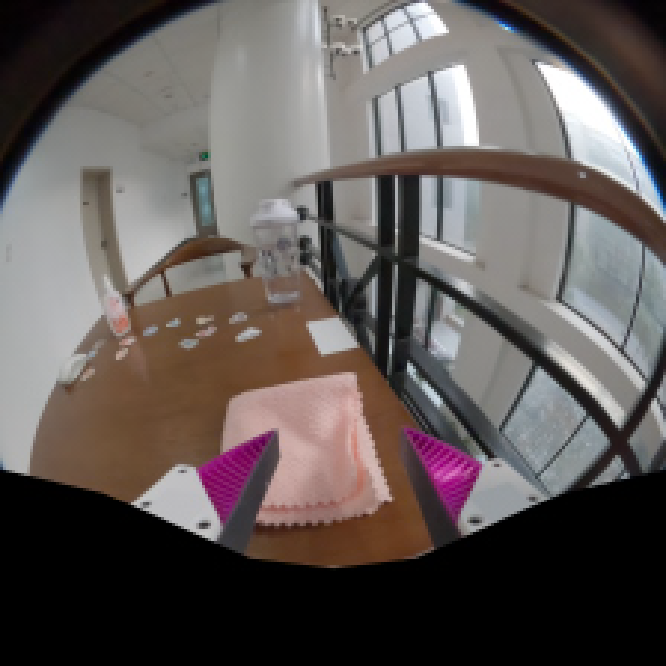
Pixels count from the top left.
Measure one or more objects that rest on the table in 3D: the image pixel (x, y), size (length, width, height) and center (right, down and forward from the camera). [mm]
1. pink cloth: [328, 471], [146, 137, 42], [-33, 107, 219] mm

